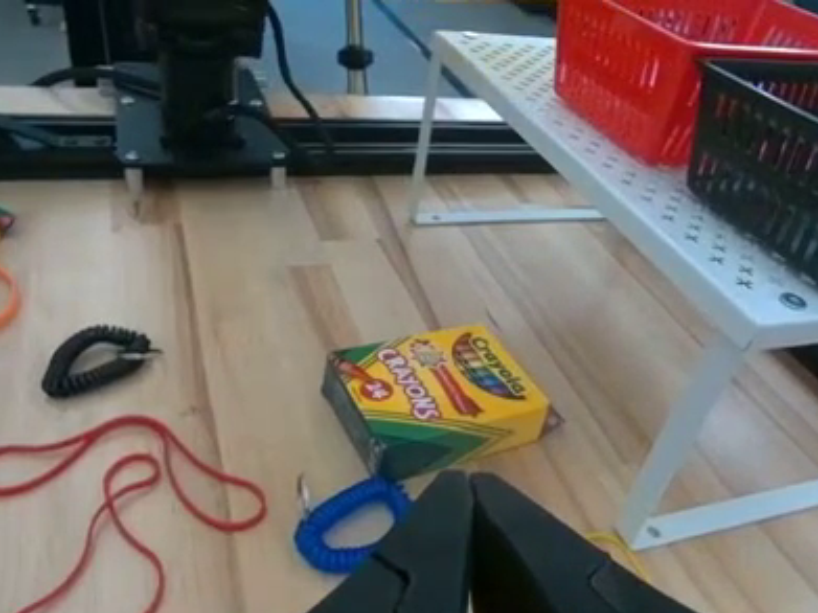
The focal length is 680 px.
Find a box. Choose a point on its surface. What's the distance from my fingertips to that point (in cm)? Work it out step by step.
Where the fingertips would meet: pixel (481, 500), depth ≈ 10.9 cm
Box: pixel (440, 404), depth ≈ 33.6 cm
Forward = object depth − fingertip depth = 33.6 − 10.9 = 22.7 cm
Right of the fingertips ≈ 0.2 cm
Down from the fingertips ≈ -0.9 cm
Total distance = √(forward² + right² + down²) = √(22.7² + 0.2² + (-0.9)²) = 22.7 cm
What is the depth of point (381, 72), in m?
2.514
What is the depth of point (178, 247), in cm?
45.3
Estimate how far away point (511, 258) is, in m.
0.509
